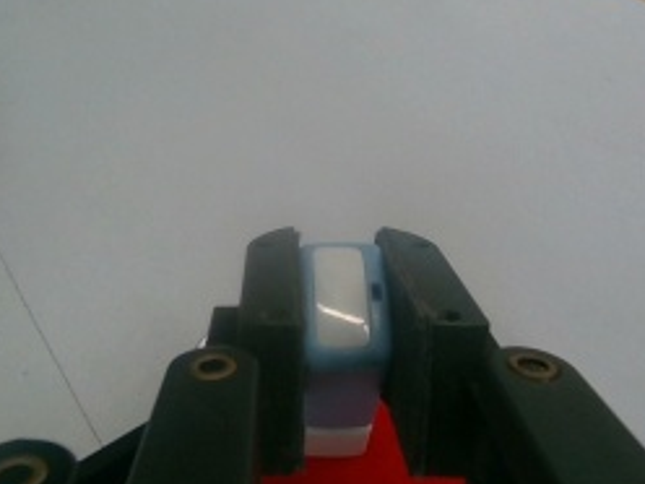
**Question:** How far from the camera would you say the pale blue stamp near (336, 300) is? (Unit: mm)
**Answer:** 90

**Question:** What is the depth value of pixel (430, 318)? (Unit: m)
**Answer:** 0.075

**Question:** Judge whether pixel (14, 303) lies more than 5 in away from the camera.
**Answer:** yep

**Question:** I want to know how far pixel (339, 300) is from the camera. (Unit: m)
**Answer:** 0.090

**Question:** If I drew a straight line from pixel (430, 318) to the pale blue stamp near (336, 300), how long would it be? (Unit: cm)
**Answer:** 1.9

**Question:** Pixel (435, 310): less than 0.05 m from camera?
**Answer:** nope

